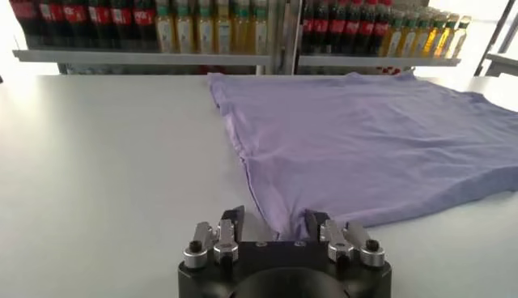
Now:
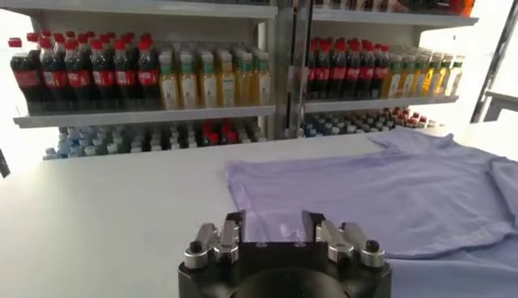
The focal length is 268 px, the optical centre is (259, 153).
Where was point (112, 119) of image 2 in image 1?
[110, 59]
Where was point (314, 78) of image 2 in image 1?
[312, 30]
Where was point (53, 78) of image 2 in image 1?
[48, 11]
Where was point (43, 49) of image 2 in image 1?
out of view
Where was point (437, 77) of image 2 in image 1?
[440, 38]
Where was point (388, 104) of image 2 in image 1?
[386, 63]
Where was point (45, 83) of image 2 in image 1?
[42, 16]
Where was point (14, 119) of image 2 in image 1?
[14, 51]
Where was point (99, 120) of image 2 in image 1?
[96, 58]
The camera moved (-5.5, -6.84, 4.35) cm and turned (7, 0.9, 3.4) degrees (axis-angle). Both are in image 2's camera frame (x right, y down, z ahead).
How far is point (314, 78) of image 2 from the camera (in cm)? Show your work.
Match in image 1: (312, 30)
Lens distortion: small
With the camera's turn undone = (312, 30) rotated by (-7, -0.9, -3.4) degrees = (299, 65)
Parallax in x = 299 - 314 = -15 px
Pixels from centre = 299 - 259 = 40 px
Depth = (focal length · move right - pixels from centre · move ahead) / parallax = (268 · (-5.5) - 40 · 4.35) / (-15) = (-1474 - 174) / (-15) = -1648 / (-15) = 109.9 cm
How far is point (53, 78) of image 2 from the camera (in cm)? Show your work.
Match in image 1: (48, 11)
Lens distortion: small
With the camera's turn undone = (48, 11) rotated by (-7, -0.9, -3.4) degrees = (46, 61)
Parallax in y = 61 - 78 = -17 px
Pixels from centre = 61 - 153 = -92 px
Depth = (focal length · move down - pixels from centre · move ahead) / parallax = (268 · (-6.84) - (-92) · 4.35) / (-17) = (-1833.12 - (-400.2)) / (-17) = -1432.92 / (-17) = 84.3 cm
